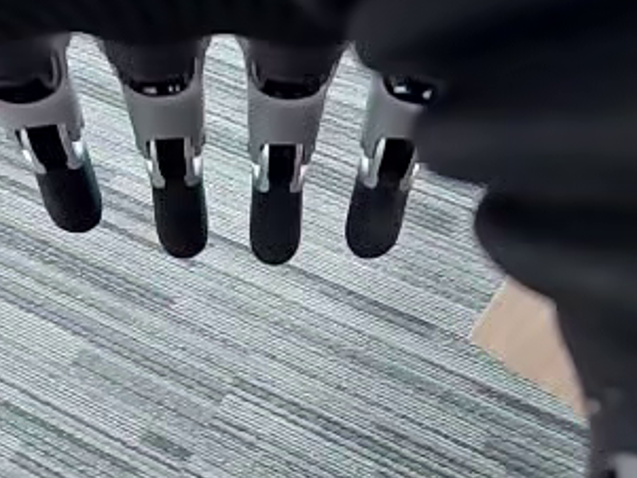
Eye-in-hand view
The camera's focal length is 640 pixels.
please estimate depth for the surface at (159,324)
Reply in plain English.
Answer:
Looking through the camera, the surface at (159,324) is about 23.5 inches away.
How far apart, point to point, are the surface at (271,189) and the surface at (9,362)? Reply in plain English.
Answer:
The actual distance between the surface at (271,189) and the surface at (9,362) is close to 19.3 inches.
Tell me the distance from the camera to the surface at (271,189). Reply in plain English.
Answer:
The depth at the surface at (271,189) is 7.0 inches.
Next: depth of the surface at (333,250) minus depth of the surface at (9,362). Reply in plain English.
Answer:
The surface at (333,250) sits deeper in the scene than the surface at (9,362), by 3.7 inches.
